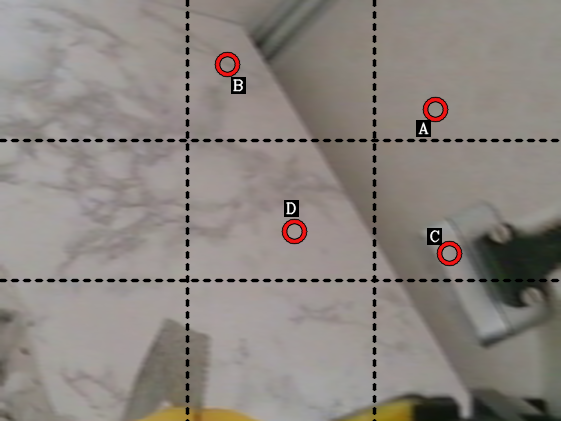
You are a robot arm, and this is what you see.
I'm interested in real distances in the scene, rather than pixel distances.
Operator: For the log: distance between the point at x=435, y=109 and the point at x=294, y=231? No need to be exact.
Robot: 229 mm.
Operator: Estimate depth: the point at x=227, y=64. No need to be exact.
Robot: 666 mm.
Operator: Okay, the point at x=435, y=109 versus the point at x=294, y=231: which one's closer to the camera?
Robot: The point at x=294, y=231.
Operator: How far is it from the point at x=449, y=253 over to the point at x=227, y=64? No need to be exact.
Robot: 502 mm.
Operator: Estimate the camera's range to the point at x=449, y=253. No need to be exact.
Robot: 203 mm.
